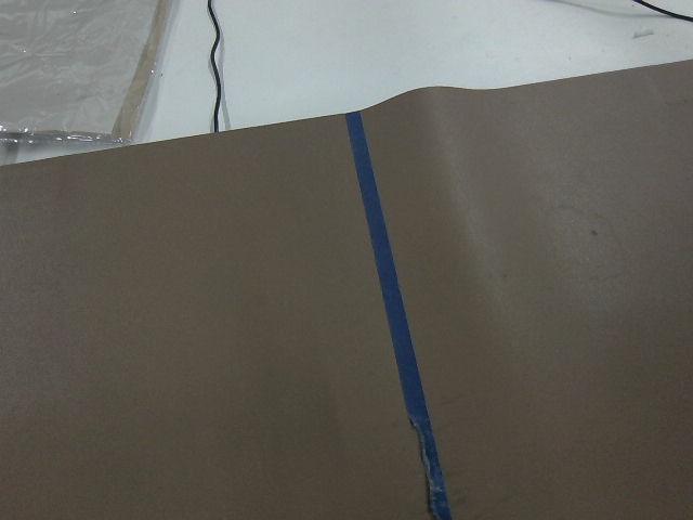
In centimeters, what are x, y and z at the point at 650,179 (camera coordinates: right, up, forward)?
(18.3, 5.0, 30.3)

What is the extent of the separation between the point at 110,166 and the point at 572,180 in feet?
0.955

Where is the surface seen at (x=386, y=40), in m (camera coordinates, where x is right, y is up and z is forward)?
(0.040, 0.228, 0.516)

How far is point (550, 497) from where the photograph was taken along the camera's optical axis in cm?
23.0

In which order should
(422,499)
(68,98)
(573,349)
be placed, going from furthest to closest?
(68,98) → (573,349) → (422,499)

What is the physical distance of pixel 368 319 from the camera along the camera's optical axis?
0.894ft

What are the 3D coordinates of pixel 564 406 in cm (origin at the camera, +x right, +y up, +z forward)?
(10.7, -7.1, 24.8)

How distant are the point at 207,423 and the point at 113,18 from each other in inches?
18.49

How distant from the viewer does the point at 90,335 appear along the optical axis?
0.277m

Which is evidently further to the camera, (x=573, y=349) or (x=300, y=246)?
(x=300, y=246)

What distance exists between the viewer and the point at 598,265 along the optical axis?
280mm

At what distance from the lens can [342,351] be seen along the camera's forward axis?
265mm

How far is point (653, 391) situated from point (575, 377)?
0.038m

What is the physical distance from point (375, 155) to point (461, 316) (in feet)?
0.386

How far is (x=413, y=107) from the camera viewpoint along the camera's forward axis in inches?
13.10

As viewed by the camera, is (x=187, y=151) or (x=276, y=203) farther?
(x=187, y=151)

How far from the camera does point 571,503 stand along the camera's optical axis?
0.750 feet

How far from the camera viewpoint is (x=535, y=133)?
0.322 m

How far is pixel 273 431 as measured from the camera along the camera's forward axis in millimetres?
249

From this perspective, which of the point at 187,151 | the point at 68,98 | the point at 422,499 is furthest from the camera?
the point at 68,98

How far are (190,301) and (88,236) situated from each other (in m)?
0.081

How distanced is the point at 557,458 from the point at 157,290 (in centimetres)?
22.6

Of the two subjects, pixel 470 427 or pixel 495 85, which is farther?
pixel 495 85
